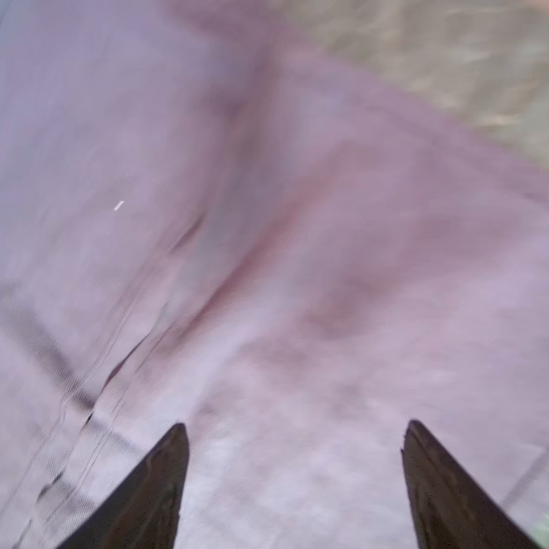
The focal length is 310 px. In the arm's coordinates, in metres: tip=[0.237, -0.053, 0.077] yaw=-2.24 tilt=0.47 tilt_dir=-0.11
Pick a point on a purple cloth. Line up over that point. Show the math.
Purple cloth: at (174, 193)
Going straight down, the gripper lands at: (324, 359)
Error right in the picture ≈ -0.086 m
Error up in the picture ≈ 0.083 m
Picture right, in the arm's axes = (cos(yaw), sin(yaw)) = (cos(-2.24), sin(-2.24)) = (-0.620, -0.784)
Picture up, in the arm's axes = (-sin(yaw), cos(yaw)) = (0.784, -0.620)
Move = error right × picture right + error up × picture up = -0.086 × (-0.620, -0.784) + 0.083 × (0.784, -0.620) = (0.118, 0.016) m
Target = tip + move = (0.237, -0.053) + (0.118, 0.016) = (0.355, -0.037) m
Distance to move = √(0.118² + 0.016²) = 0.119 m
Lined up before moving (within 0.02 m)? 0.119 ≥ 0.02, so no
